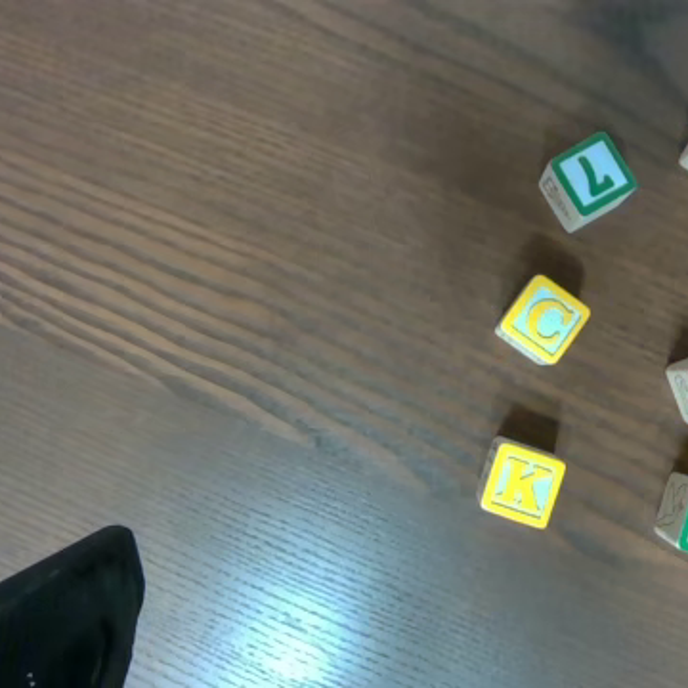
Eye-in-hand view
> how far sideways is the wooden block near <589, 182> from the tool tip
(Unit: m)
Probably 0.069 metres to the right.
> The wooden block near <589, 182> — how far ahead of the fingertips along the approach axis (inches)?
Roughly 8.1 inches.
